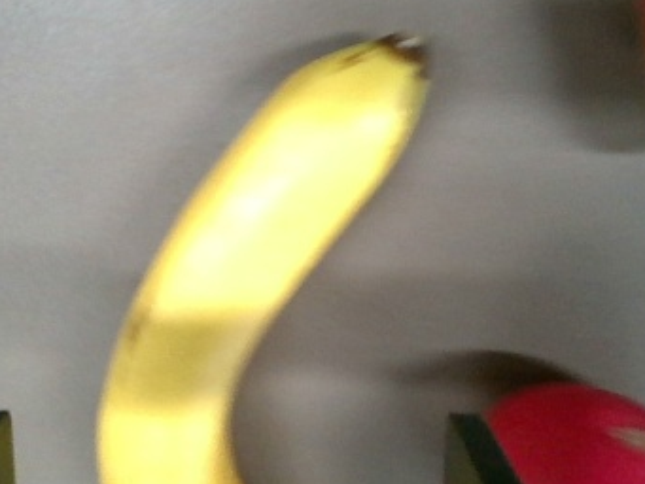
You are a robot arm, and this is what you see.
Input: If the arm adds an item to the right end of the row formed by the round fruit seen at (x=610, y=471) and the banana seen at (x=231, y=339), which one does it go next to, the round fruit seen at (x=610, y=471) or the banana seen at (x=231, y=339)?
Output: The round fruit.
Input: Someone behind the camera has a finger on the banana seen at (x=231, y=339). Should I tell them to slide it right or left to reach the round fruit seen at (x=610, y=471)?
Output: Right.
